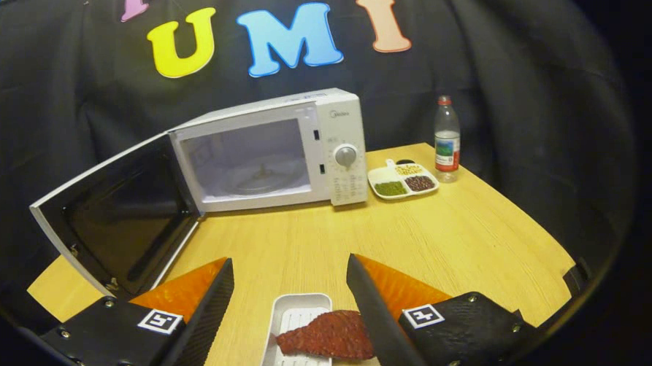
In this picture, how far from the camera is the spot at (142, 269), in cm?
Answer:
About 28.0 cm.
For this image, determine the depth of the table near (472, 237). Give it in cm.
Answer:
About 34.6 cm.
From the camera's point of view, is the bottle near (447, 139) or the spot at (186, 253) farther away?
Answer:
The bottle near (447, 139).
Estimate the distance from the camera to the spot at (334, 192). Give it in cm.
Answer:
About 47.0 cm.
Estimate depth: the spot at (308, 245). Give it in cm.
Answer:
About 40.6 cm.
